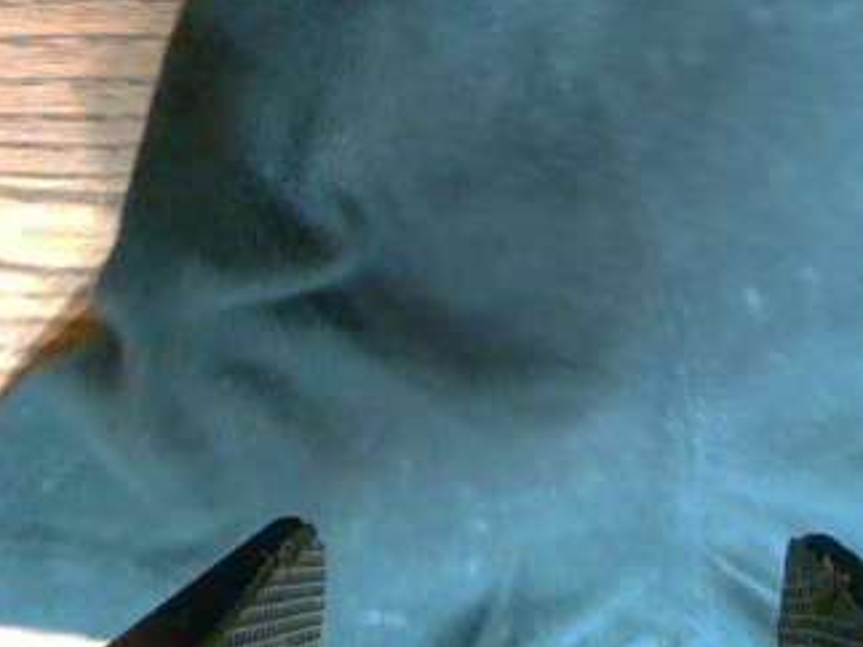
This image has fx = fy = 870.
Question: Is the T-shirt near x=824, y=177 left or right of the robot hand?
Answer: Looks like right.

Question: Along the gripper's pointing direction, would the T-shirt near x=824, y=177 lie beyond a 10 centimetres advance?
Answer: no

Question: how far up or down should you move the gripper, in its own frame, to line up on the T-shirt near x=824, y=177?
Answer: It's 2.4 centimetres up in the gripper's frame.

